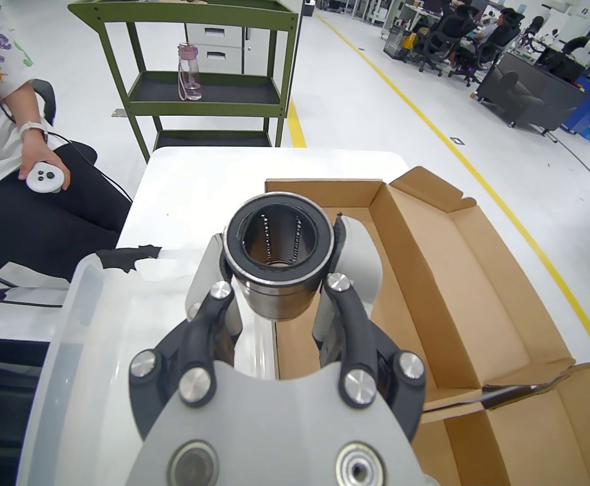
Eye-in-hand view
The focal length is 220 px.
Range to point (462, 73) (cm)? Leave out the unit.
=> 284.0
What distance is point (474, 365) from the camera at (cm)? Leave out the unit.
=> 22.1
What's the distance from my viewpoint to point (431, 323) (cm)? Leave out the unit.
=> 27.7
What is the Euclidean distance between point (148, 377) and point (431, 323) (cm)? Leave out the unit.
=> 32.1
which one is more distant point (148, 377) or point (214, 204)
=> point (214, 204)
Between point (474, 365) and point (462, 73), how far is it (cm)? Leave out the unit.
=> 420.0
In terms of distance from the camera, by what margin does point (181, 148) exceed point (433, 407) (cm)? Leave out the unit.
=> 28.8
